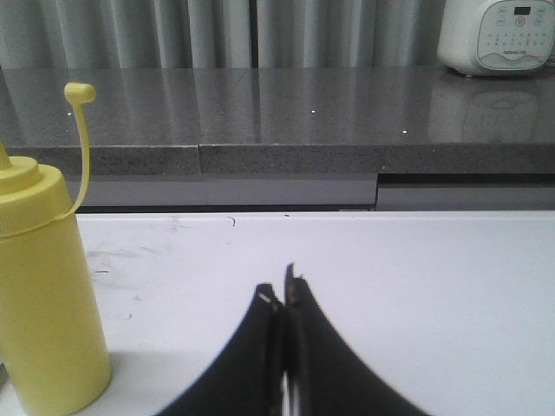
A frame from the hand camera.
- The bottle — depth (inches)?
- 10.6 inches.
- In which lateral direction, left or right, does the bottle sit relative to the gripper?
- Left.
